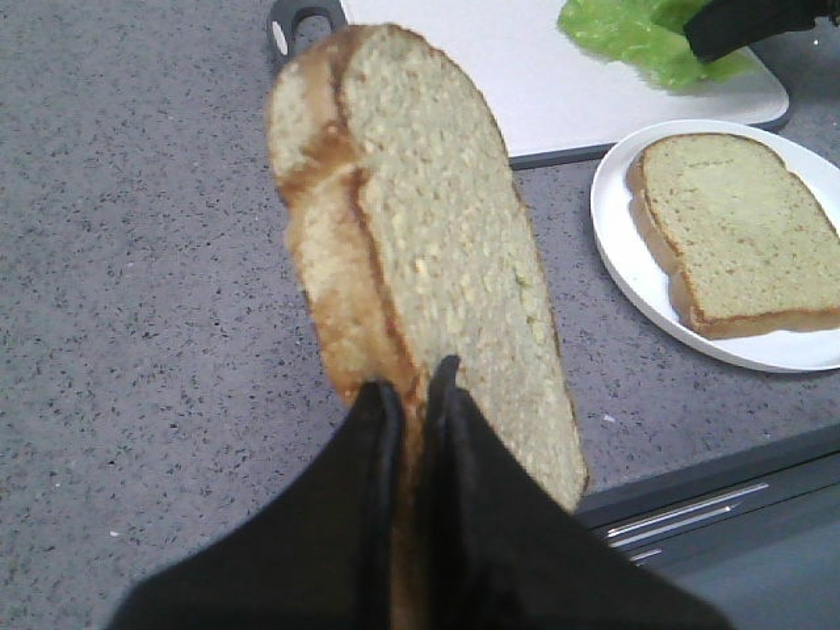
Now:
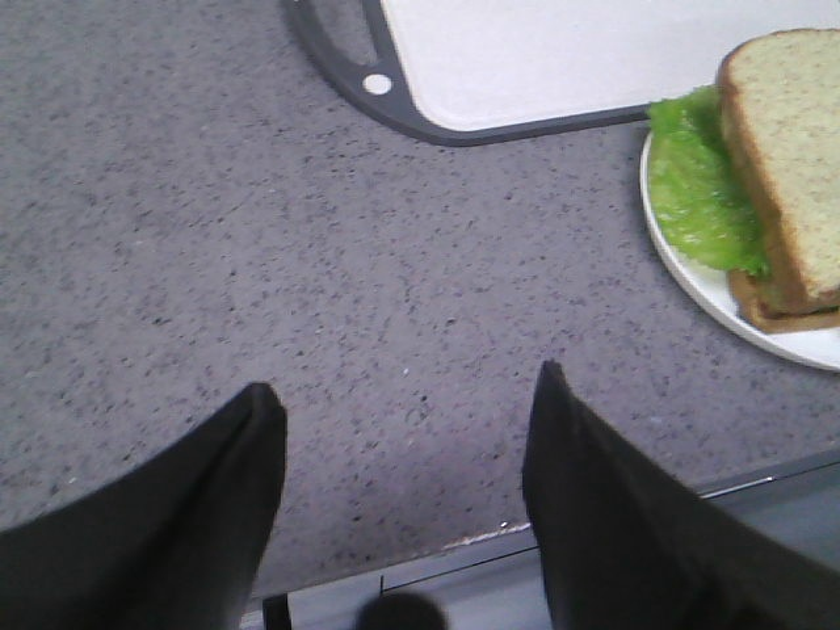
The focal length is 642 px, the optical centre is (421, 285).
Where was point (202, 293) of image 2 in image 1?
[190, 309]
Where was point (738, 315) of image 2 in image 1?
[680, 323]
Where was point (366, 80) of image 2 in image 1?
hidden
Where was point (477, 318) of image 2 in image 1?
hidden
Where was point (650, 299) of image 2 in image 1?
[601, 312]
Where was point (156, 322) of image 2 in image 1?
[145, 336]
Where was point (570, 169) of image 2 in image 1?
[528, 201]
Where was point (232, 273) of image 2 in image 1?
[218, 291]
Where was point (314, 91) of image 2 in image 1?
hidden
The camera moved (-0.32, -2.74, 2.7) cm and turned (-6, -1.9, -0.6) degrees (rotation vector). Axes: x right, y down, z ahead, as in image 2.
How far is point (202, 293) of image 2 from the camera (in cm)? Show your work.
Match in image 1: (190, 309)
Lens distortion: small
Without the rotation = (190, 309) rotated by (6, 1.9, 0.6) degrees = (214, 240)
Disparity in y = 240 − 293 = -53 px
Pixels from centre = 240 − 285 = -45 px
Depth = (focal length × move down − pixels from centre × move ahead) / disparity = (642 × (-2.74) − (-45) × 2.7) / (-53) = (-1759.08 − (-121.5)) / (-53) = -1637.58 / (-53) = 30.9 cm
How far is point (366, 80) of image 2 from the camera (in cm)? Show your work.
Match in image 1: hidden, so can't triangulate
Depth by eye ≈ 37.1 cm
